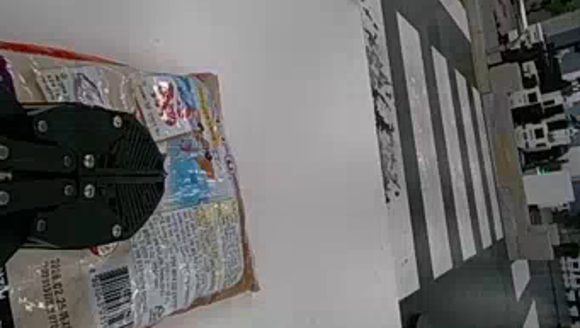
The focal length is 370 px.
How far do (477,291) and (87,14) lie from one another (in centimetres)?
437.8

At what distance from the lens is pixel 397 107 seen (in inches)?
111.71

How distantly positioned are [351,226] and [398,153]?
238.3 cm

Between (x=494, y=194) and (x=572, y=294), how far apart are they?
9.651m

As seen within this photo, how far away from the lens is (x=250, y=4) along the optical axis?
384 millimetres

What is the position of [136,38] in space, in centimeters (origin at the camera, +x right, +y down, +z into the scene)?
(-11.3, -9.3, 27.1)

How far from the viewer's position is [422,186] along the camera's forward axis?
3.023 m

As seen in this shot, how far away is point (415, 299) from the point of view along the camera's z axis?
254.0 cm

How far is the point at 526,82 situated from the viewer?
7.889 m

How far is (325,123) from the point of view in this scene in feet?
1.506

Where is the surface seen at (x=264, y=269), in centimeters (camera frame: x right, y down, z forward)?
(-2.3, 9.5, 32.9)

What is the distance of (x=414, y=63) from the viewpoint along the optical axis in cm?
335.6

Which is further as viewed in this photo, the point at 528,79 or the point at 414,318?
the point at 528,79

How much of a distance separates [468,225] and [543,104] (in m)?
6.011

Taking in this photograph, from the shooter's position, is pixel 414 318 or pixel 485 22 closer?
pixel 414 318

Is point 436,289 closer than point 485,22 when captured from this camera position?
Yes

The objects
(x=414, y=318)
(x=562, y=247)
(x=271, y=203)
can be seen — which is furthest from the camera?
(x=562, y=247)

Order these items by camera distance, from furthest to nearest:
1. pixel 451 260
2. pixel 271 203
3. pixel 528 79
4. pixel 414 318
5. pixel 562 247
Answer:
pixel 562 247
pixel 528 79
pixel 451 260
pixel 414 318
pixel 271 203

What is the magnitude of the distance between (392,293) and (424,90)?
327.0cm

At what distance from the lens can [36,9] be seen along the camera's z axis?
0.720 feet

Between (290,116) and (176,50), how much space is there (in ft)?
0.480

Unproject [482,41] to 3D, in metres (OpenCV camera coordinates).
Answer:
(3.007, -1.921, 5.911)

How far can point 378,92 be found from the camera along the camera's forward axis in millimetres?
2597
